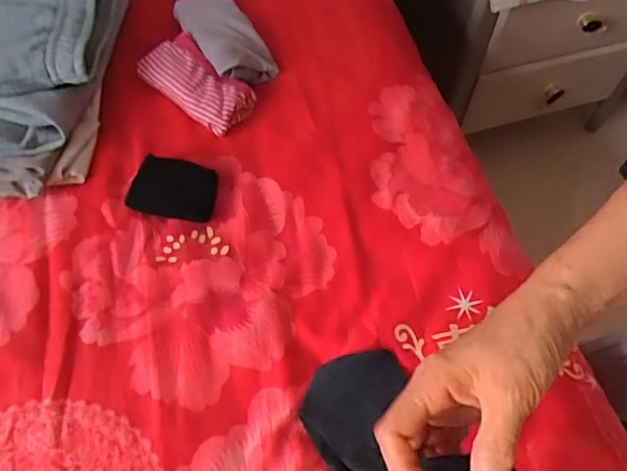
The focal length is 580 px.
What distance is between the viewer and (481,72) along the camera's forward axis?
1076mm

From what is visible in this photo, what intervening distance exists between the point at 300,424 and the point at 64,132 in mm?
382

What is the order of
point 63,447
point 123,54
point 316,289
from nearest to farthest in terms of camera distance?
point 63,447, point 316,289, point 123,54

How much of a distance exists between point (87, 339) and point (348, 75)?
40.2 cm

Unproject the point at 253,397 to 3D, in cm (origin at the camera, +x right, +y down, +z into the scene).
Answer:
(-5.3, 14.3, 51.4)

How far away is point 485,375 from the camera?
0.30 meters

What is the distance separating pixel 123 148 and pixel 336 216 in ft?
0.83

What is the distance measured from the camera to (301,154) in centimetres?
64.1

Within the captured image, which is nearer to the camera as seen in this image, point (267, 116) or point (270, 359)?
point (270, 359)

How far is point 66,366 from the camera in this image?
0.52m

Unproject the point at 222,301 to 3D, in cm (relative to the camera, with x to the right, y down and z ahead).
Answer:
(-8.7, 6.3, 55.4)

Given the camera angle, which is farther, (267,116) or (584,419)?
(267,116)

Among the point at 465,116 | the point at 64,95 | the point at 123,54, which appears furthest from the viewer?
the point at 465,116

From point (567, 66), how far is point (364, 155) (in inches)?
27.73

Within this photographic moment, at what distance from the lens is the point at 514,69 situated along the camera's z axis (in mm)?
1096

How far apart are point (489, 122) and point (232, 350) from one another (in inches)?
34.97

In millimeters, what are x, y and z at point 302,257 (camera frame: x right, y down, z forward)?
(-11, 22, 580)

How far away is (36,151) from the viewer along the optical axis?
604 mm

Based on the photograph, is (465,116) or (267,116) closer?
(267,116)

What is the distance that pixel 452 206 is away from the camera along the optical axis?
613 millimetres

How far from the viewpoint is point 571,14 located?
1021 millimetres

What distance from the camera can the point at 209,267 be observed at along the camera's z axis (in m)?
0.57

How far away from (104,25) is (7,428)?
455 mm
